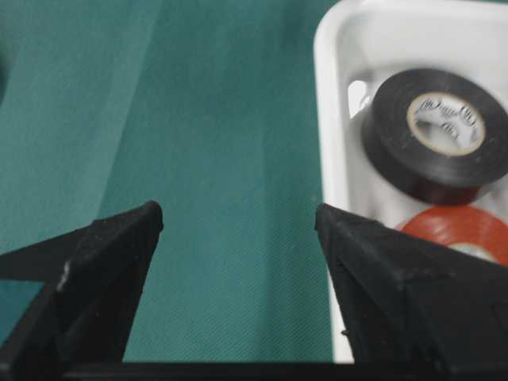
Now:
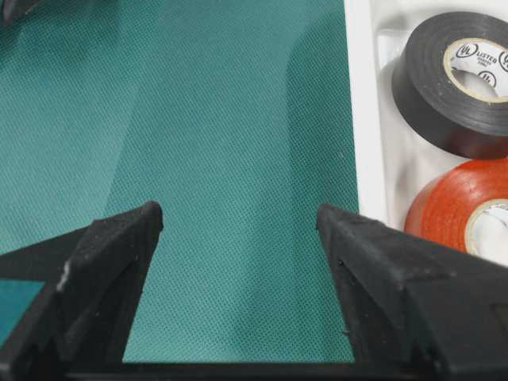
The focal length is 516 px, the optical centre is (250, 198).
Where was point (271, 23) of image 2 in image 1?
[249, 74]
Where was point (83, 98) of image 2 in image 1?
[69, 142]
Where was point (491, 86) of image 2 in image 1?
[453, 137]
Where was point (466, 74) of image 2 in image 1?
[429, 125]
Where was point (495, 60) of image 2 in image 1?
[457, 114]
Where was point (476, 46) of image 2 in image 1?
[439, 100]
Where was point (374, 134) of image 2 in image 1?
[343, 182]
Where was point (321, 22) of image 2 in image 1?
[296, 74]
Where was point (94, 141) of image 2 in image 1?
[78, 183]
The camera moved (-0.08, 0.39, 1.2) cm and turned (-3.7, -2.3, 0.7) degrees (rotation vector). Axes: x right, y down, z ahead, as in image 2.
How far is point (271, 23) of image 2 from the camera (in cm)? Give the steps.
Match in image 1: (249, 74)
Lens distortion: small
With the camera's turn undone = (249, 74) rotated by (3.7, 2.3, -0.7) degrees = (268, 38)
Disparity in y = 38 - 23 = 15 px
Pixels from centre = 38 - 198 = -160 px
Depth = (focal length * move down - pixels from centre * move ahead) / disparity = (516 * 0.39 - (-160) * 1.2) / 15 = (201.24 - (-192)) / 15 = 393.24 / 15 = 26.2 cm
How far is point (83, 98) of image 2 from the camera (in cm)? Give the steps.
Match in image 1: (69, 142)
Lens distortion: small
With the camera's turn undone = (69, 142) rotated by (3.7, 2.3, -0.7) degrees = (90, 111)
Disparity in y = 111 - 98 = 13 px
Pixels from centre = 111 - 198 = -87 px
Depth = (focal length * move down - pixels from centre * move ahead) / disparity = (516 * 0.39 - (-87) * 1.2) / 13 = (201.24 - (-104.4)) / 13 = 305.64 / 13 = 23.5 cm
